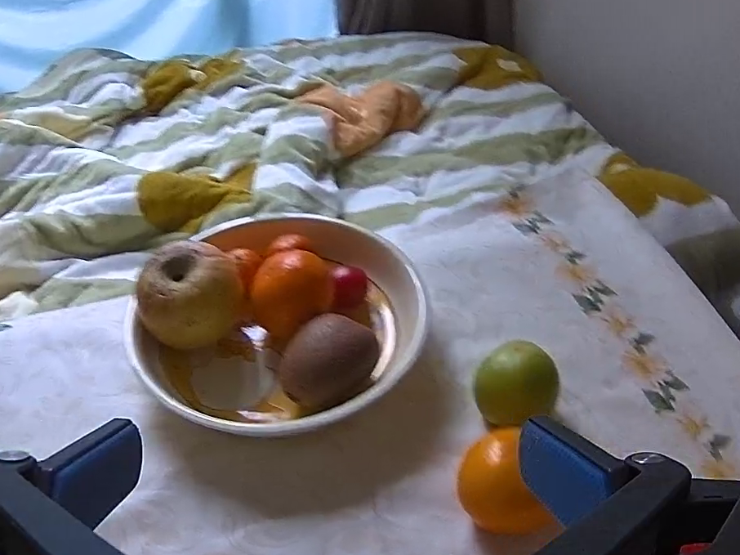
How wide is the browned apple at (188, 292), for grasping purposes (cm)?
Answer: Close to 6.8cm.
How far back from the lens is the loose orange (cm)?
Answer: 28.3cm or so.
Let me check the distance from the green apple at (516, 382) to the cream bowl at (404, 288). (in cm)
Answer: I'd say 11.2cm.
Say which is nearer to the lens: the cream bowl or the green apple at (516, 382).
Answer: Should be the green apple.
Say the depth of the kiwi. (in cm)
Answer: Depth: 34.7cm.
